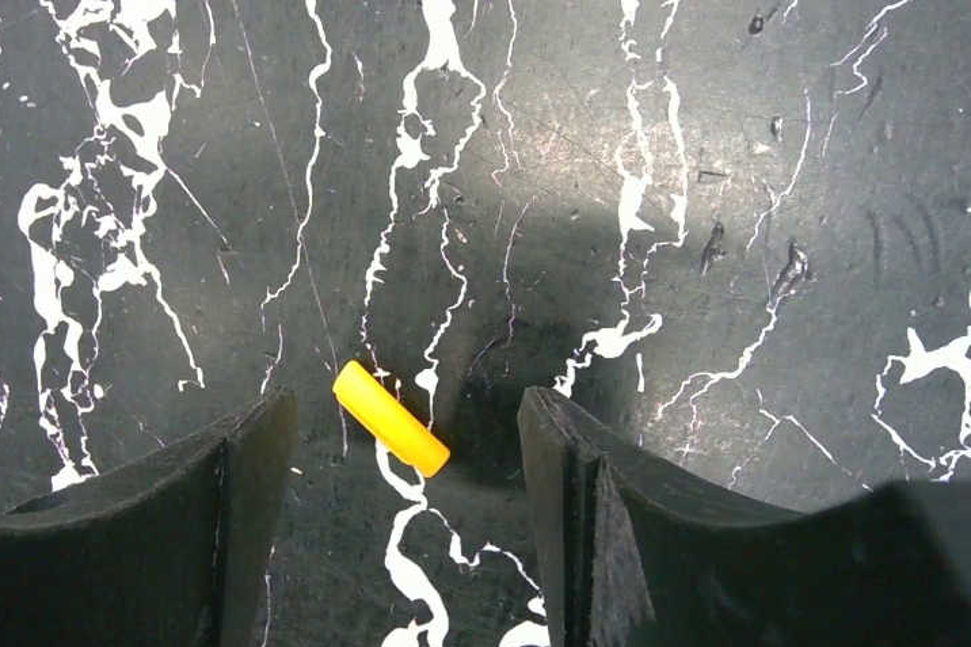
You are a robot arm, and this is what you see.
- approach-axis distance from the gripper tips to the short yellow plastic cap at [365, 399]: 0.7 inches
- the short yellow plastic cap at [365, 399] lateral side relative to the gripper: left
